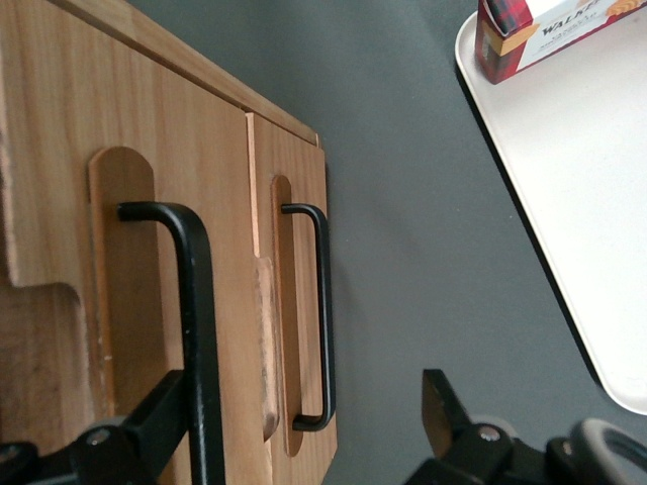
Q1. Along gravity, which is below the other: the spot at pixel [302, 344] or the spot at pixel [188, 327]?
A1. The spot at pixel [302, 344] is lower.

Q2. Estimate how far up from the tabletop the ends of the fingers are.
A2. The tips are 25.2 centimeters up.

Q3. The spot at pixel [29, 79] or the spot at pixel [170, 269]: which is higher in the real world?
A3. It's the spot at pixel [29, 79].

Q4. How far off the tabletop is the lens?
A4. The camera is at 39.2 centimeters.

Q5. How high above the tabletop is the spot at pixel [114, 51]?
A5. Its height is 26.7 centimeters.

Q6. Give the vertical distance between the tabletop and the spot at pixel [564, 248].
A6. Its height is 0.0 centimeters.

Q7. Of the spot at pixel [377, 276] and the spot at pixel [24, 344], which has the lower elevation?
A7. The spot at pixel [377, 276] is lower.

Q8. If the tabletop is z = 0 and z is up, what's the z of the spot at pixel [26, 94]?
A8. Its height is 30.3 centimeters.

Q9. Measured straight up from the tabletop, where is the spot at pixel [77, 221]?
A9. It's 29.1 centimeters up.

